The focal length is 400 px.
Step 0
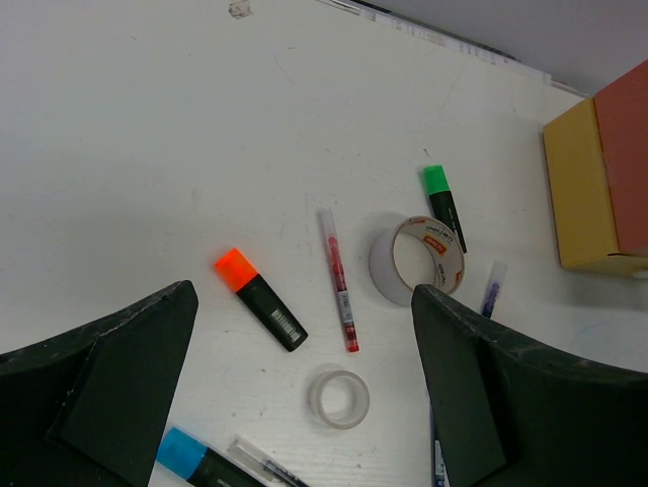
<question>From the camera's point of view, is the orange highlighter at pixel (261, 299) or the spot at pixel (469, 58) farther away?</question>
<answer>The spot at pixel (469, 58) is farther.</answer>
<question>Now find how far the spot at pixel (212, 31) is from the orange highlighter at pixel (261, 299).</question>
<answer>Approximately 11.6 inches.</answer>
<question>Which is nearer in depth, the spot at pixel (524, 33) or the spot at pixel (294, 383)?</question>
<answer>The spot at pixel (294, 383) is nearer.</answer>
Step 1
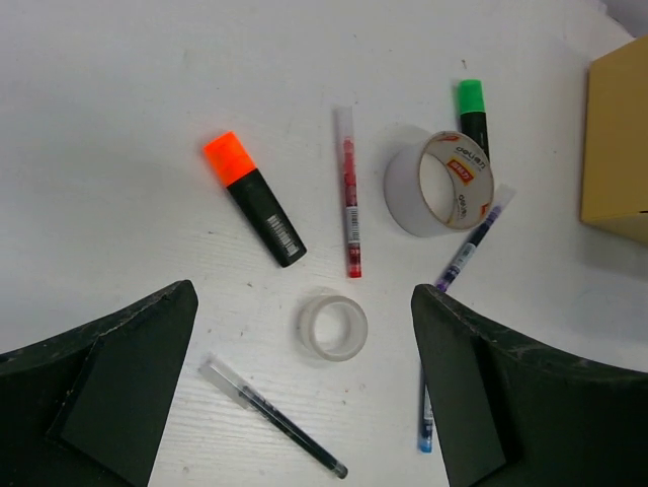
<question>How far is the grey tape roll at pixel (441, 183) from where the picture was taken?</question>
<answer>Its depth is about 14.8 inches.</answer>
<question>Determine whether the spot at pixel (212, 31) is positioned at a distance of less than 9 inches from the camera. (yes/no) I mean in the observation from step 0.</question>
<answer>No</answer>
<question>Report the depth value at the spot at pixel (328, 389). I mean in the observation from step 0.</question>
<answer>14.2 inches.</answer>
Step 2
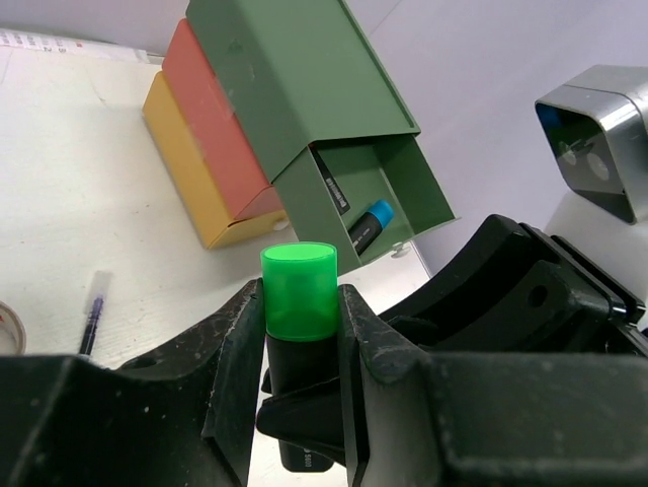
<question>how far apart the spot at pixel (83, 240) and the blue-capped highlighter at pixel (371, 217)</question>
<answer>approx 11.6 inches</answer>
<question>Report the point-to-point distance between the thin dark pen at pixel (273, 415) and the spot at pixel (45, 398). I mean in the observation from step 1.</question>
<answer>It comes to 9.4 inches.</answer>
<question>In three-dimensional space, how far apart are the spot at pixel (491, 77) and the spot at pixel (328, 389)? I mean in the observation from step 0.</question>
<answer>My estimate is 18.4 inches.</answer>
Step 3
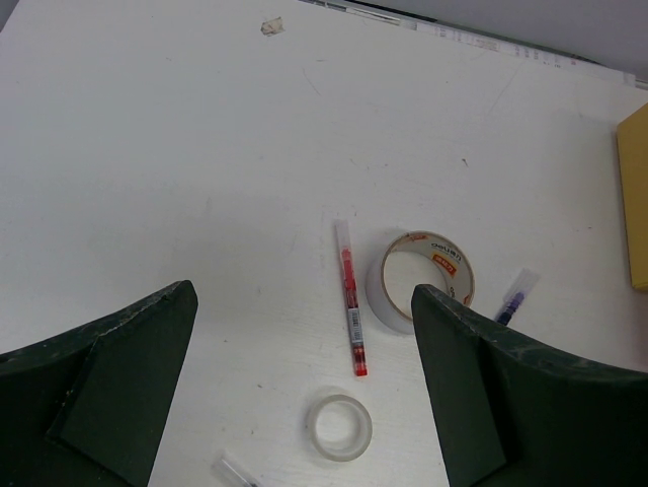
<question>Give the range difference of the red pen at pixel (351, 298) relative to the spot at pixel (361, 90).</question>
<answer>Approximately -3.4 inches.</answer>
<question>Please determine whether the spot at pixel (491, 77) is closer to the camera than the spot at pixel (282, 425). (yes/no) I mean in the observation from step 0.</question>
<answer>No</answer>
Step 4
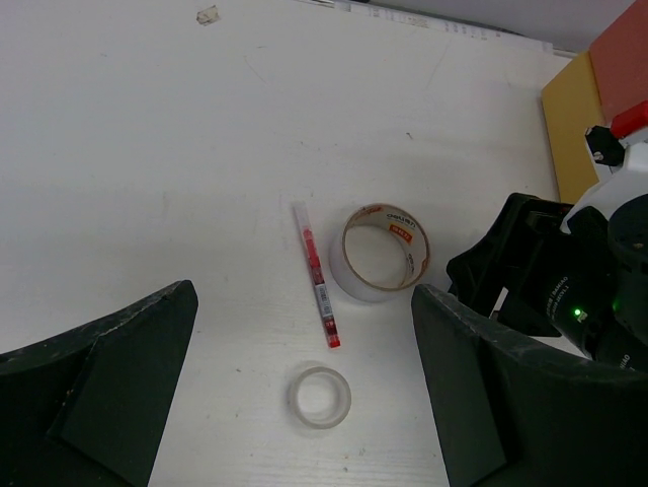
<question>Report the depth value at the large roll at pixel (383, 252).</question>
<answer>Depth: 15.7 inches.</answer>
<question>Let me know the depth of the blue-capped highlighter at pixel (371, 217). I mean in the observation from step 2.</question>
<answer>Somewhere near 16.6 inches.</answer>
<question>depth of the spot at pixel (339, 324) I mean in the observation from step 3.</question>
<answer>The depth is 14.0 inches.</answer>
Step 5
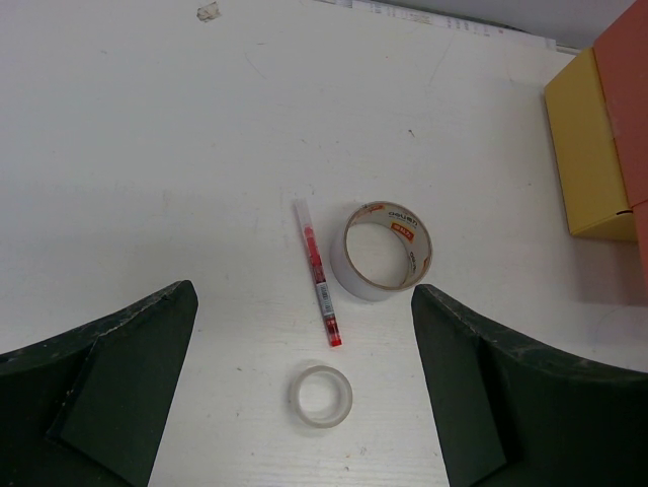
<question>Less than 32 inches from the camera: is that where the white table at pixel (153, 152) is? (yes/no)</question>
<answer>Yes</answer>
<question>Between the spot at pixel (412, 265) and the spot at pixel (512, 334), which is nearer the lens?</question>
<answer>The closer one is the spot at pixel (512, 334).</answer>
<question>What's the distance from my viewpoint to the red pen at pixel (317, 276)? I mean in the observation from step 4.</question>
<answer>Somewhere near 14.5 inches.</answer>
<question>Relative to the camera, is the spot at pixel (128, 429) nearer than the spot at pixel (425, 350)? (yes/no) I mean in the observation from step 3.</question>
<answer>Yes</answer>
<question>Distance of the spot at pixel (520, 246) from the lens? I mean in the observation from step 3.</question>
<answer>15.9 inches.</answer>
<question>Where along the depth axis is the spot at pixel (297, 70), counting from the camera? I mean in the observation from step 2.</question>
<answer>Maybe 13.8 inches.</answer>
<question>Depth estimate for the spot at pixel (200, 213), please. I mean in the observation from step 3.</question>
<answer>Roughly 14.7 inches from the viewpoint.</answer>
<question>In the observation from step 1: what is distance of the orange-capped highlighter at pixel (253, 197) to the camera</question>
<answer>Roughly 11.2 inches.</answer>
